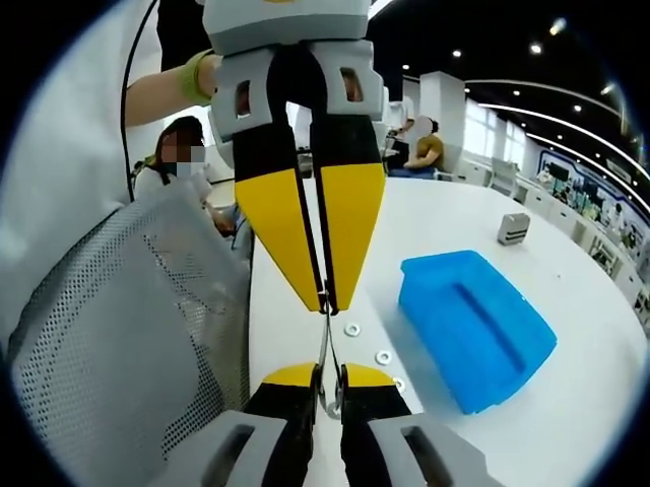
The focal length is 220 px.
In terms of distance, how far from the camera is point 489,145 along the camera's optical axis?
363.9 cm

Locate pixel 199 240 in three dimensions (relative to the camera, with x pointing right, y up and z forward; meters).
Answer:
(-0.144, 0.022, 0.211)

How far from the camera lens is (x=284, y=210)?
0.206ft

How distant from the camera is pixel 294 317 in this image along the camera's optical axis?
22.0cm

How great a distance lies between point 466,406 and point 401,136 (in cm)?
250.8

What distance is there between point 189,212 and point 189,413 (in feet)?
0.682

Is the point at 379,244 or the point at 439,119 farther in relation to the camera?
the point at 439,119

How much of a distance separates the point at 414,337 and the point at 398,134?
2.473m

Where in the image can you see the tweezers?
[327, 345]

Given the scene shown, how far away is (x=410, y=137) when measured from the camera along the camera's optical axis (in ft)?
6.344

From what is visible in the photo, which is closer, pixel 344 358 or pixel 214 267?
pixel 344 358

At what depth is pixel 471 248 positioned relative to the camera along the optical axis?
34.2 cm

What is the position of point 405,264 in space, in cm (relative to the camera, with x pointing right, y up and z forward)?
(8.0, -0.4, 21.0)

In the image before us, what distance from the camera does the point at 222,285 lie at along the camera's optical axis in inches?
8.93

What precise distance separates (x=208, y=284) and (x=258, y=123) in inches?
7.56

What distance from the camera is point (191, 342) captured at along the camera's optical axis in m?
0.158

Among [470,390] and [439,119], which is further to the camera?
[439,119]

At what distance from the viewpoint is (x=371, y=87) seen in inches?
2.47

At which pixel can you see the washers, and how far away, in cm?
[352,328], 20.7 cm
